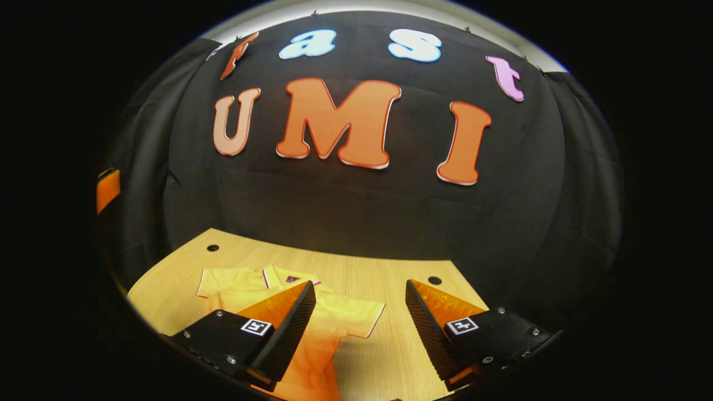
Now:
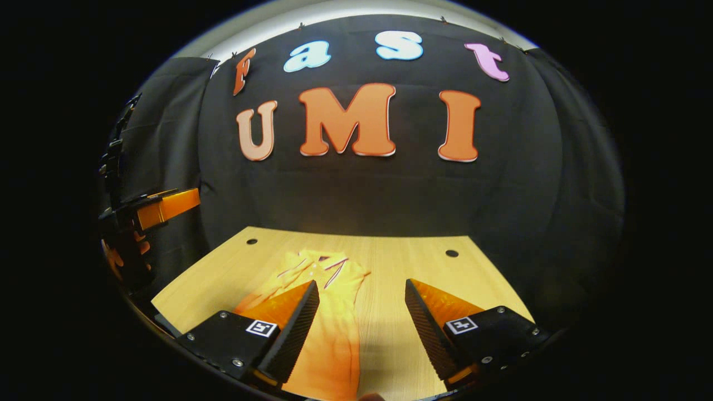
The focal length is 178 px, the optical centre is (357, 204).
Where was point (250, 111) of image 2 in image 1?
[231, 98]
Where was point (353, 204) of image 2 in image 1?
[330, 219]
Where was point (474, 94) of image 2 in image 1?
[486, 111]
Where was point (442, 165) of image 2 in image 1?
[437, 186]
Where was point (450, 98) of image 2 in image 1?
[460, 111]
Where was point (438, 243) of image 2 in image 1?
[420, 268]
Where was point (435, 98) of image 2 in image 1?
[444, 108]
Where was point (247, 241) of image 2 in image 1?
[208, 247]
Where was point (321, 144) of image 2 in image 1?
[302, 145]
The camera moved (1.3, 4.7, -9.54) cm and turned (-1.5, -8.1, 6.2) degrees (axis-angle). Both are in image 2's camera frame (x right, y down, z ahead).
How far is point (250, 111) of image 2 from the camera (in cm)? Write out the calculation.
Same point in image 1: (231, 98)
Lens distortion: too large to triangulate
Estimated depth ≈ 56.8 cm
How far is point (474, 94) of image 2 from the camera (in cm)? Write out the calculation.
Same point in image 1: (486, 111)
Lens distortion: too large to triangulate
Estimated depth ≈ 42.8 cm
